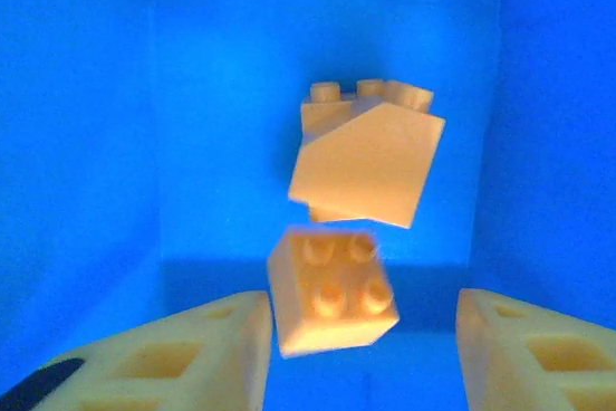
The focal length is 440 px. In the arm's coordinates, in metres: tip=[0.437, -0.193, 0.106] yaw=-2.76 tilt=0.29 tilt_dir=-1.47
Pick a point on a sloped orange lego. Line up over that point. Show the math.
Sloped orange lego: pixel (364, 161)
Where the gripper would land: (361, 313)
Error right in the picture: about 0.001 m
Error up in the picture: about 0.030 m
Picture right, in the arm's axes = (cos(yaw), sin(yaw)) = (cos(-2.76), sin(-2.76)) = (-0.928, -0.372)
Picture up, in the arm's axes = (-sin(yaw), cos(yaw)) = (0.372, -0.928)
Move = error right * picture right + error up * picture up = 0.001 * (-0.928, -0.372) + 0.030 * (0.372, -0.928) = (0.010, -0.028) m
Target = tip + move = (0.437, -0.193) + (0.010, -0.028) = (0.447, -0.221) m
Length of the move = sqrt(0.010^2 + (-0.028)^2) = 0.030 m
Lined up already (within 0.02 m)? 0.030 >= 0.02, so no
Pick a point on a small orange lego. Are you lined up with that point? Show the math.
Small orange lego: pixel (331, 290)
Where the gripper would land: (361, 313)
Error right in the picture: about -0.007 m
Error up in the picture: about 0.005 m
Picture right, in the arm's axes = (cos(yaw), sin(yaw)) = (cos(-2.76), sin(-2.76)) = (-0.928, -0.372)
Picture up, in the arm's axes = (-sin(yaw), cos(yaw)) = (0.372, -0.928)
Move = error right * picture right + error up * picture up = -0.007 * (-0.928, -0.372) + 0.005 * (0.372, -0.928) = (0.008, -0.002) m
Target = tip + move = (0.437, -0.193) + (0.008, -0.002) = (0.445, -0.195) m
Length of the move = sqrt(0.008^2 + (-0.002)^2) = 0.008 m
Lined up (within 0.02 m)? 0.008 < 0.02, so yes
